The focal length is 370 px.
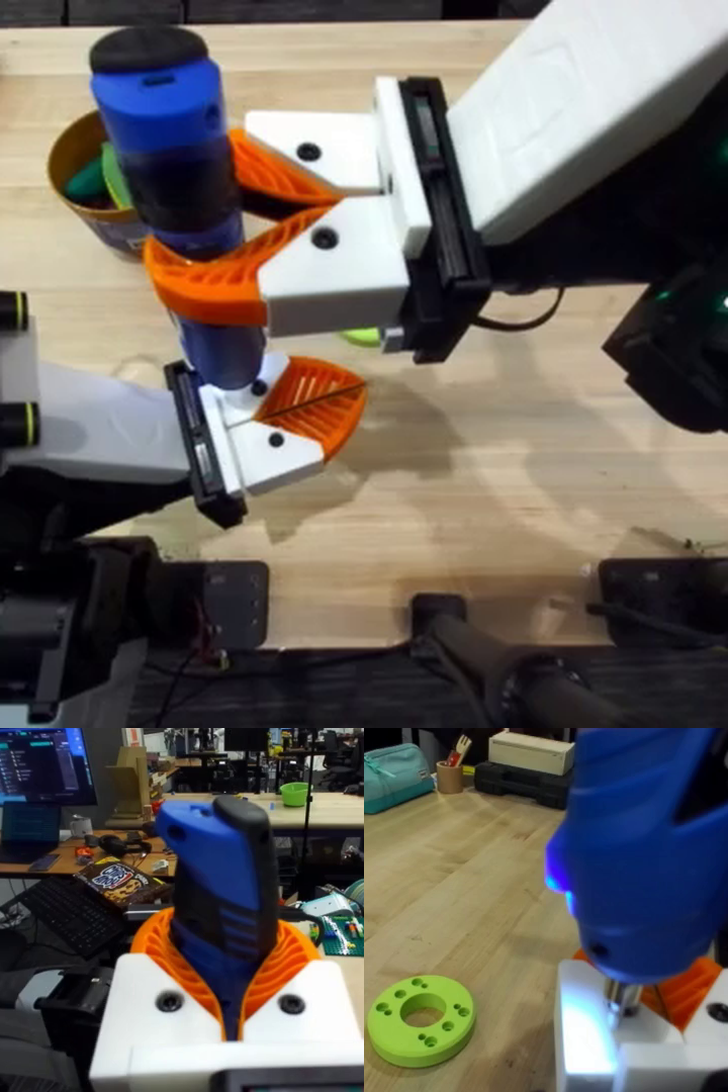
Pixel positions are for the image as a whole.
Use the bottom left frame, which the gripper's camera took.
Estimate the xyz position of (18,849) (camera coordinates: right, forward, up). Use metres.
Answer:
(-0.788, 1.885, 0.299)

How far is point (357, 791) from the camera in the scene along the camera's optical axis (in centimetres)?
279.7

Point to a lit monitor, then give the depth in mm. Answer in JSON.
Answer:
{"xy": [29, 764], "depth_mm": 1859}

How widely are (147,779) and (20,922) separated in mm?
1451

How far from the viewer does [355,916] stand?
2.897ft

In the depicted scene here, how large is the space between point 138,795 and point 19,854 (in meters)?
0.857

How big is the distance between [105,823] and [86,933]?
1.602m

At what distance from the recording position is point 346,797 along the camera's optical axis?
2.717 metres

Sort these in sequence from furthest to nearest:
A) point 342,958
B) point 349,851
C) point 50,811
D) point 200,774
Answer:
point 200,774, point 349,851, point 50,811, point 342,958

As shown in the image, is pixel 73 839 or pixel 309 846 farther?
pixel 309 846

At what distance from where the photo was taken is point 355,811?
2319 mm

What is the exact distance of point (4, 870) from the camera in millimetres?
1630

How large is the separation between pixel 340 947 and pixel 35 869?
1304 mm

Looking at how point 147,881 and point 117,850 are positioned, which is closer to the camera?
point 147,881

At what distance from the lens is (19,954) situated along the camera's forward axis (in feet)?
5.743

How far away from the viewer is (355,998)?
0.618m

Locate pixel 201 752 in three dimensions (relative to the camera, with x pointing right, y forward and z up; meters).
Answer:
(0.229, 4.216, 1.807)

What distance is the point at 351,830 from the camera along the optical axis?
6.879ft
